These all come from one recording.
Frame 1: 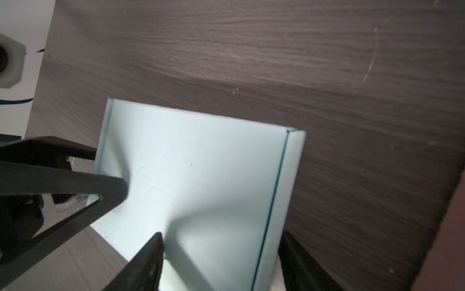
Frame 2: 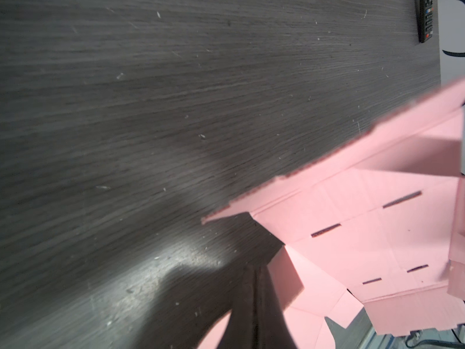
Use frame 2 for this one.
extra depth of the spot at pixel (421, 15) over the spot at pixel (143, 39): 7.4 in
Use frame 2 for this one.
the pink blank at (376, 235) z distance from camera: 5.0 in
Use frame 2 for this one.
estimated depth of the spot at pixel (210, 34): 5.2 in
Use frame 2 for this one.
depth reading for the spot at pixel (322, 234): 5.1 in
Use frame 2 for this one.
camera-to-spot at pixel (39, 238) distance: 4.0 in
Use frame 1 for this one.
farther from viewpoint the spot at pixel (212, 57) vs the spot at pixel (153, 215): The spot at pixel (212, 57)
